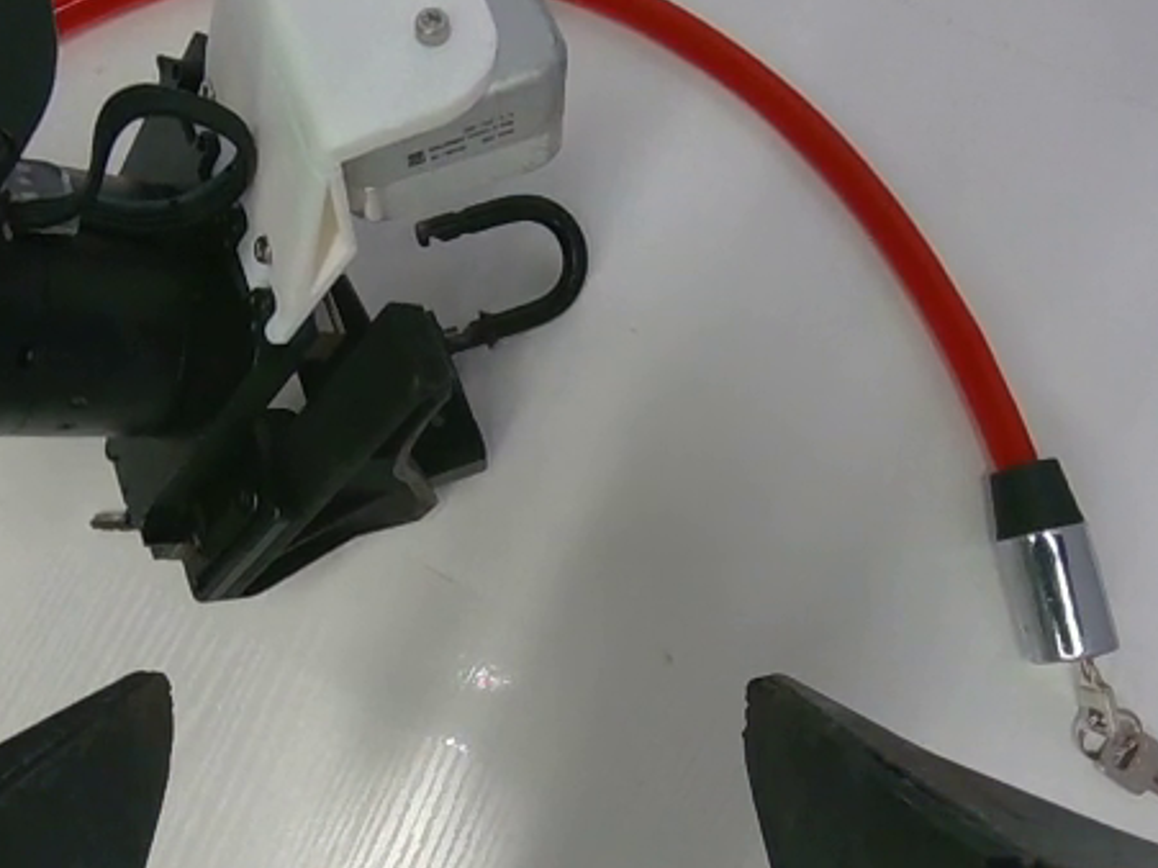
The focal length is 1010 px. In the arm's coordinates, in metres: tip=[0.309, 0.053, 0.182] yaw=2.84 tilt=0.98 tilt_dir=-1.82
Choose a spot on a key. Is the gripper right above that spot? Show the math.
Key: pixel (1133, 761)
Where the gripper would land: (505, 690)
Gap right in the picture: about 0.192 m
Gap up in the picture: about -0.023 m
Picture right, in the arm's axes = (cos(yaw), sin(yaw)) = (cos(2.84), sin(2.84)) = (-0.955, 0.297)
Picture up, in the arm's axes = (-sin(yaw), cos(yaw)) = (-0.297, -0.955)
Move = gap right * picture right + gap up * picture up = 0.192 * (-0.955, 0.297) + (-0.023) * (-0.297, -0.955) = (-0.177, 0.079) m
Goal = tip + move = (0.309, 0.053) + (-0.177, 0.079) = (0.132, 0.132) m
Length of the move = sqrt((-0.177)^2 + 0.079^2) = 0.194 m
Lined up (within 0.02 m)? 0.194 >= 0.02, so no
